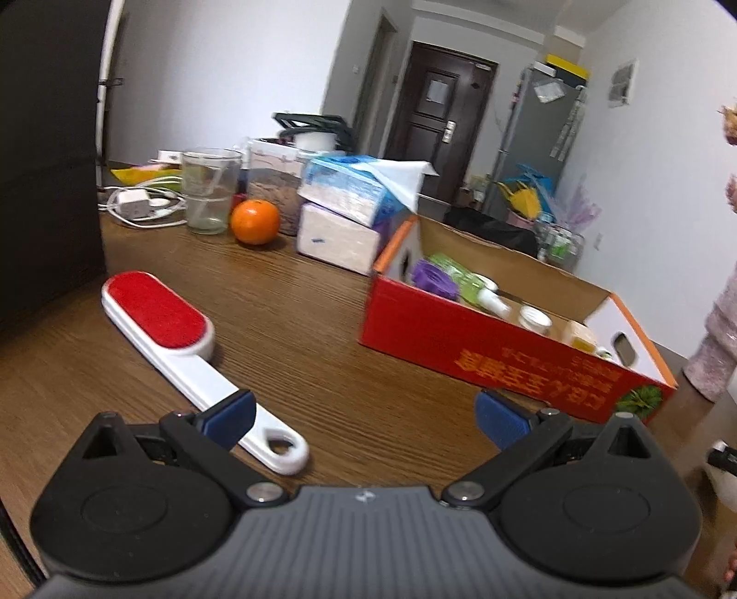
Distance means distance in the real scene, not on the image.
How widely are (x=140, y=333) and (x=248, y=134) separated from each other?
2.916m

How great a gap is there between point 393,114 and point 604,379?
4773 mm

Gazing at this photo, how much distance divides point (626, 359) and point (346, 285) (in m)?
0.366

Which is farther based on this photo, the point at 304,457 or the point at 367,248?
the point at 367,248

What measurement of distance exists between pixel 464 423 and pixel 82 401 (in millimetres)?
290

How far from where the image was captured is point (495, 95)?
12.095 feet

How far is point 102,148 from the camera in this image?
3035 millimetres

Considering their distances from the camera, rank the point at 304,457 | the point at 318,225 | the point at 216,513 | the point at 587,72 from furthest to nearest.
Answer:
the point at 587,72 > the point at 318,225 > the point at 304,457 > the point at 216,513

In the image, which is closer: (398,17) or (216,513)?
(216,513)

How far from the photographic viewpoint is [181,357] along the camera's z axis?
0.212 meters

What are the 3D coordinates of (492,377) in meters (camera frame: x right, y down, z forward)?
(0.111, 0.062, 0.287)

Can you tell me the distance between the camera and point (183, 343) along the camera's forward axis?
8.56 inches

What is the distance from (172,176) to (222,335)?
0.400m

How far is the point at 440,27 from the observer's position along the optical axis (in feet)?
11.070

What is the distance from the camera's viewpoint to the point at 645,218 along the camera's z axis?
3.707 feet

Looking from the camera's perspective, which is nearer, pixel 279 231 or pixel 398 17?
pixel 279 231

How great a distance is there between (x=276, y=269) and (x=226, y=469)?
0.345m

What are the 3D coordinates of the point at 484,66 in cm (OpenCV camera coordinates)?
(155.3, -317.3, 353.9)

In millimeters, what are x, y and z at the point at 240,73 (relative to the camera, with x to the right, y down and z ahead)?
(-1090, -2007, 2316)

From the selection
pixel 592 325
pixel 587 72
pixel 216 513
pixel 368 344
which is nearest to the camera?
pixel 216 513

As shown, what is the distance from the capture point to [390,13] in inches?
105.36

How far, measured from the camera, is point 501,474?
6.5cm

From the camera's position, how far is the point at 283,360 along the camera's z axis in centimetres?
27.0
